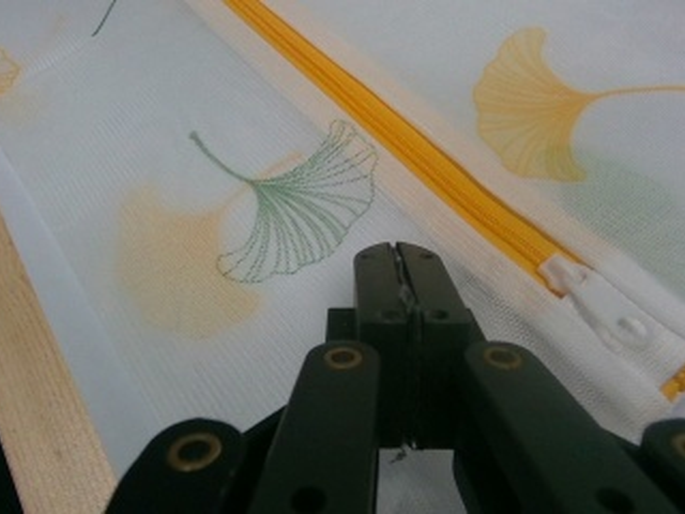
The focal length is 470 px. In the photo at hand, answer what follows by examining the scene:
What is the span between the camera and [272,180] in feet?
0.433

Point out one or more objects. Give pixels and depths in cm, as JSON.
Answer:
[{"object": "orange zipper", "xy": [416, 146], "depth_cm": 12.9}]

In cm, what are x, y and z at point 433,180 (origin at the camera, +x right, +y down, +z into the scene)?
(2.4, -2.0, 12.4)

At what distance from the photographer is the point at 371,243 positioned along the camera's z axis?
0.119 metres

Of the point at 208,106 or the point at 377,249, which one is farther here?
the point at 208,106

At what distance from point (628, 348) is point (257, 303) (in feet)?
0.277

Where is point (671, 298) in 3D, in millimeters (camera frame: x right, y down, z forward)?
(73, 9, 101)

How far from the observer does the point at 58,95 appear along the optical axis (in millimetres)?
158

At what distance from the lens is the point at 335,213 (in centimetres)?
12.5

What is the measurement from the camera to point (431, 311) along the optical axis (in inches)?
2.98

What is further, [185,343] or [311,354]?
[185,343]

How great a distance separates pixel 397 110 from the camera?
0.136 m

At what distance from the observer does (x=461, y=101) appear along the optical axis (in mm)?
134

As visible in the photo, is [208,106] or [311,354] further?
[208,106]

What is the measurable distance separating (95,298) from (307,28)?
0.107 meters

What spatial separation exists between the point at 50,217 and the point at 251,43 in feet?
0.273

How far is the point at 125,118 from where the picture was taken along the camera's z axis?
0.490ft
